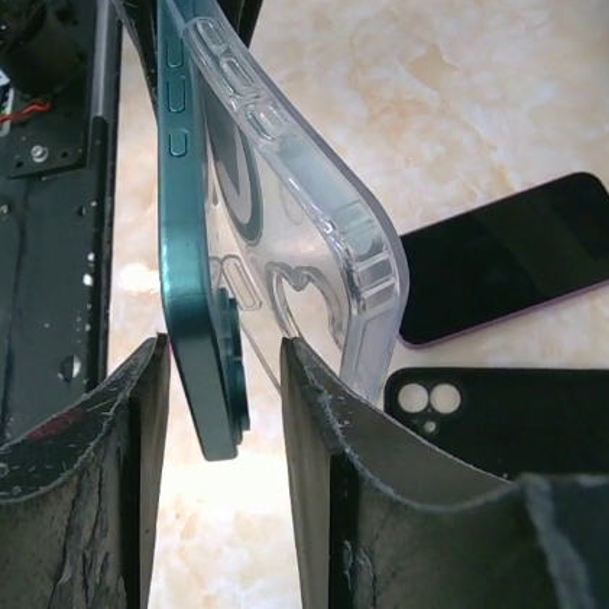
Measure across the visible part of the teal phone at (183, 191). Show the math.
Actual span ~ 10.0 cm
Endpoints: (158, 14), (221, 459)
Span in pixels = sqrt((221 - 158)**2 + (459 - 14)**2) = 449 px
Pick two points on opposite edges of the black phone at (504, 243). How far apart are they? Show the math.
Actual span ~ 6.9 cm
Endpoints: (491, 203), (527, 309)
Span in pixels = sqrt((527 - 491)**2 + (309 - 203)**2) = 112 px
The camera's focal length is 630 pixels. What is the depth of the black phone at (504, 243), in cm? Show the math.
Depth = focal length * actual span / span in pixels = 630 * 6.9 / 112 = 38.8 cm
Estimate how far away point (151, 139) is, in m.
0.489
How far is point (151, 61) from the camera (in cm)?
17.7
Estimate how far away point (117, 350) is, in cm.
42.5
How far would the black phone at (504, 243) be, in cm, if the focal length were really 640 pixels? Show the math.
Depth = focal length * actual span / span in pixels = 640 * 6.9 / 112 = 39.4 cm
